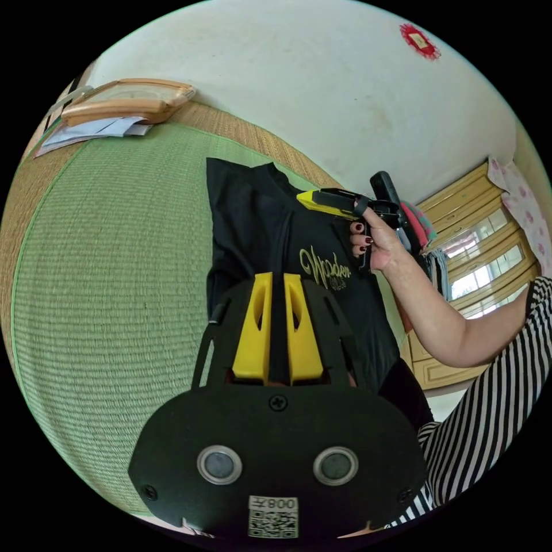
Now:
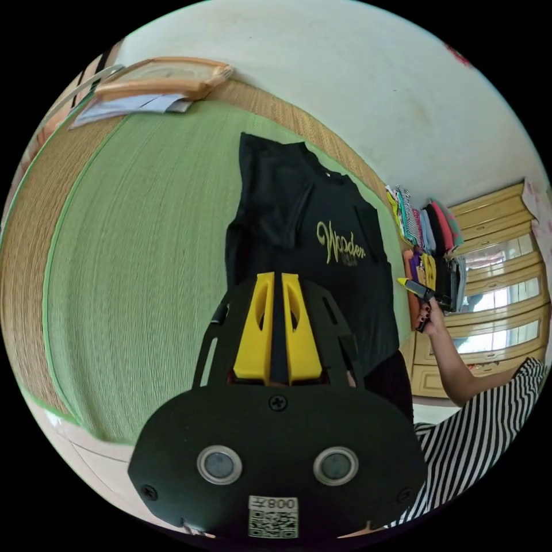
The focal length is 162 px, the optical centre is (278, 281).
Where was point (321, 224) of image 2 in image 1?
[303, 252]
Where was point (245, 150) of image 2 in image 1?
[215, 180]
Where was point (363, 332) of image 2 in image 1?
[365, 352]
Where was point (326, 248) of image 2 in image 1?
[314, 277]
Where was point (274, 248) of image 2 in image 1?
hidden
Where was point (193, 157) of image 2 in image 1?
[152, 192]
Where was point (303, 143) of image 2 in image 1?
[271, 164]
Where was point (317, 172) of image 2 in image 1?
[290, 195]
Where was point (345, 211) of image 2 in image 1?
[323, 231]
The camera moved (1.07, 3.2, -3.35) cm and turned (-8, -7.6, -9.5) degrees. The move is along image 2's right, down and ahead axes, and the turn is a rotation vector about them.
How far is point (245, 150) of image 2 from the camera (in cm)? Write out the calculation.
In image 1: (215, 180)
Lens distortion: too large to triangulate
Estimated depth ≈ 23.4 cm
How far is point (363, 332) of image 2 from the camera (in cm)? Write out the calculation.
In image 1: (365, 352)
Lens distortion: too large to triangulate
Estimated depth ≈ 34.5 cm
